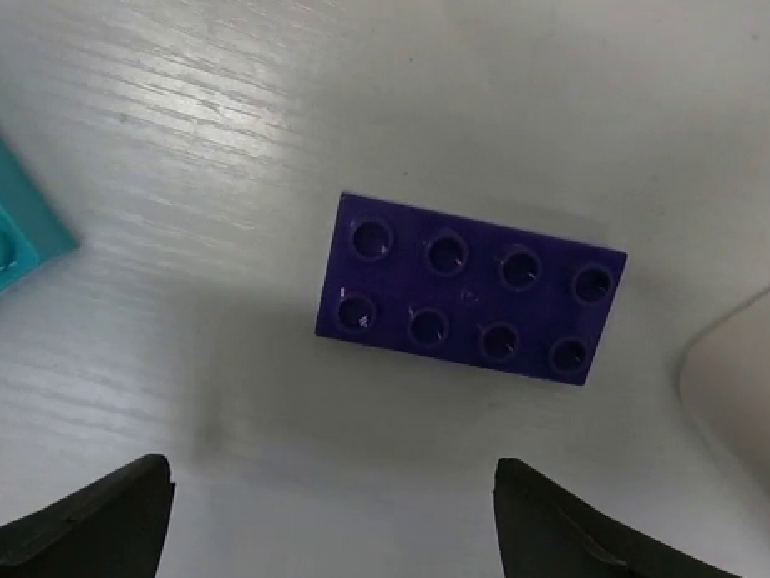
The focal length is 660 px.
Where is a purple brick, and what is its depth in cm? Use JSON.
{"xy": [425, 283], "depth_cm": 14.4}
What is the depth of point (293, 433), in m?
0.164
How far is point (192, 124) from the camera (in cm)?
13.8
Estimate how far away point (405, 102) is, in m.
0.138
